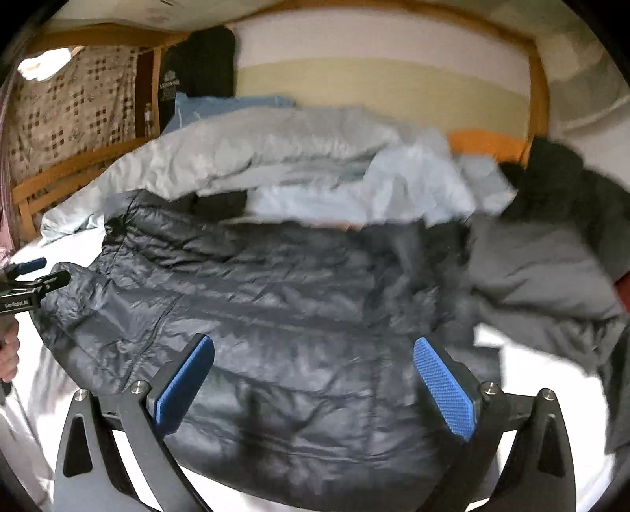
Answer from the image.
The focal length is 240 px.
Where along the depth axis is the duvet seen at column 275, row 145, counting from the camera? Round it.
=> 25 inches
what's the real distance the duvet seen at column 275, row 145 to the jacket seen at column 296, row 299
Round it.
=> 21 inches
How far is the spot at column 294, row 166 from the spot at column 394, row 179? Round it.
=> 11 inches
